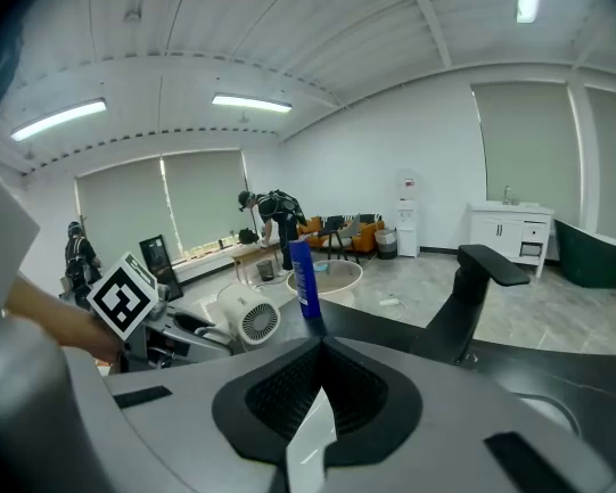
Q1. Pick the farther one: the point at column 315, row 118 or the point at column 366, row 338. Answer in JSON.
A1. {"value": "point at column 315, row 118"}

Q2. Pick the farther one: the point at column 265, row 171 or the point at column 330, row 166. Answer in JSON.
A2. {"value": "point at column 265, row 171"}

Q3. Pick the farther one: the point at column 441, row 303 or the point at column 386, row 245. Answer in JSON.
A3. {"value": "point at column 386, row 245"}

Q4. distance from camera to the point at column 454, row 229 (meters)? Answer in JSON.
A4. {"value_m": 1.94}

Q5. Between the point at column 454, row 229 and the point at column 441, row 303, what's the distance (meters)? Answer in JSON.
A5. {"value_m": 1.38}

